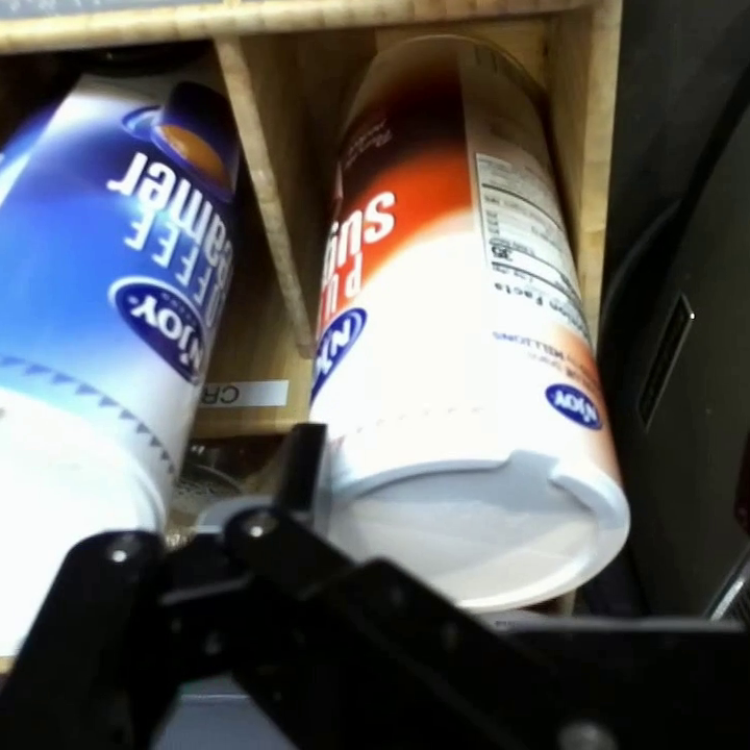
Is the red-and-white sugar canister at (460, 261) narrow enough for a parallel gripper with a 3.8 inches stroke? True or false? True
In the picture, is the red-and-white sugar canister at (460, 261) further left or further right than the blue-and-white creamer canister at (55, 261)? Right
